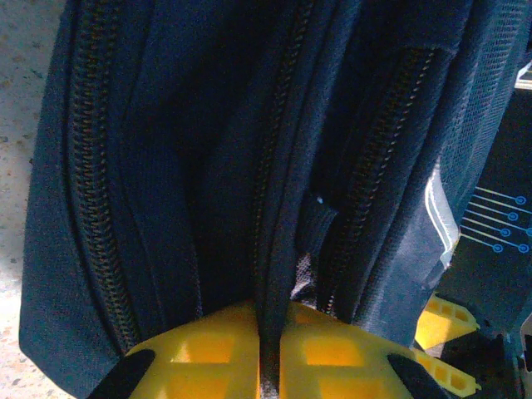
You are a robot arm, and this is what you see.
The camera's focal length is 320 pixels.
Determine where the zip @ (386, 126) lies with respect to the gripper's fingertips, reporting x, y, z in m with camera axes x right, y down, z forward.
Answer: 0.026, -0.051, -0.020
